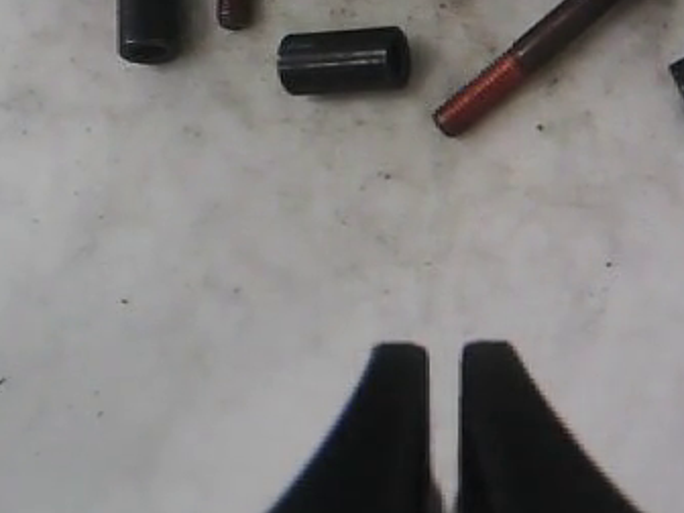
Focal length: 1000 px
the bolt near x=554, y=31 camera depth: 25.4 cm
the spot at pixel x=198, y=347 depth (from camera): 29.6 cm
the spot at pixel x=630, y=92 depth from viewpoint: 25.2 cm
